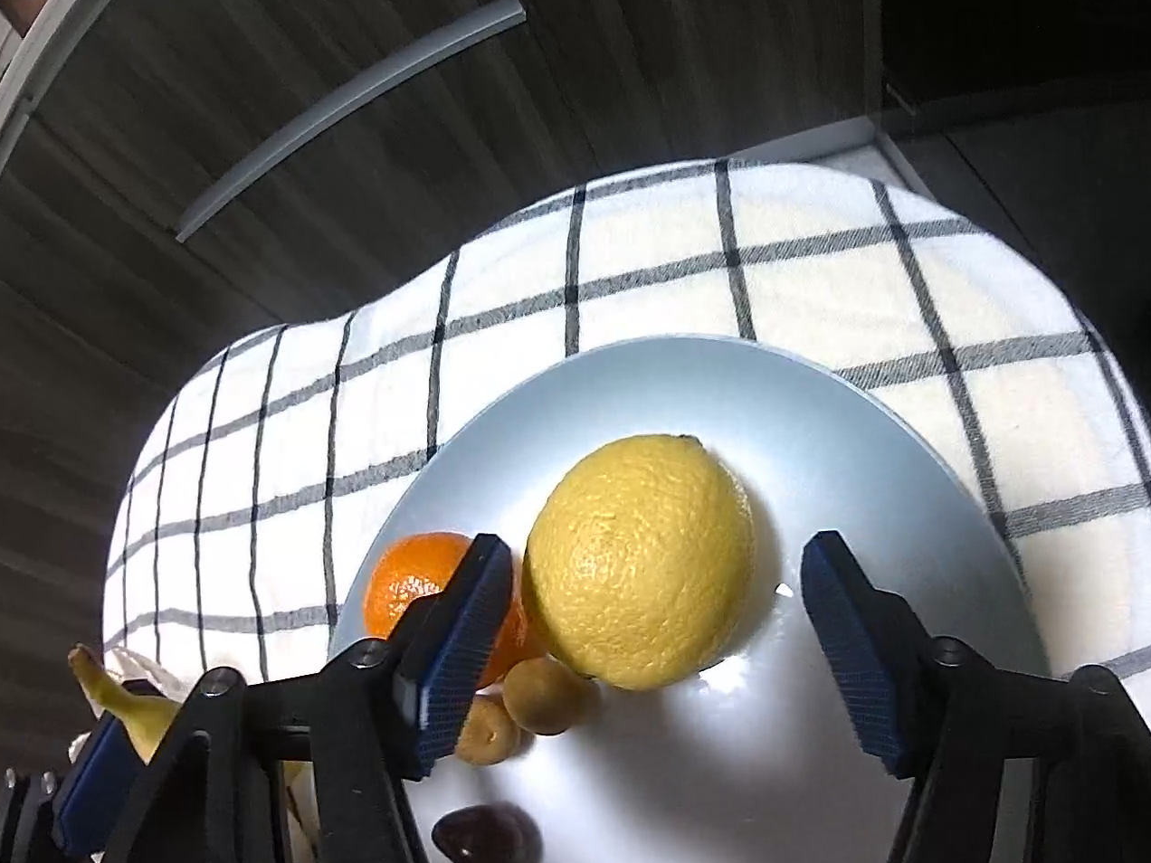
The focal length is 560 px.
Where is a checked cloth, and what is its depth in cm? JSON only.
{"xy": [737, 261], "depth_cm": 19.5}
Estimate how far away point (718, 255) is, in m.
0.198
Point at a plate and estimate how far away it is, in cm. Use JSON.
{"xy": [828, 425], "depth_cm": 14.4}
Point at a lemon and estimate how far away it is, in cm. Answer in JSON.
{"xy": [642, 570], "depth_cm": 10.8}
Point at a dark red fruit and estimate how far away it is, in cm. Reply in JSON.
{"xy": [480, 844], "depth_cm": 11.7}
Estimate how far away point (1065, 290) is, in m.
0.418
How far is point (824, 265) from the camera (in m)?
0.185
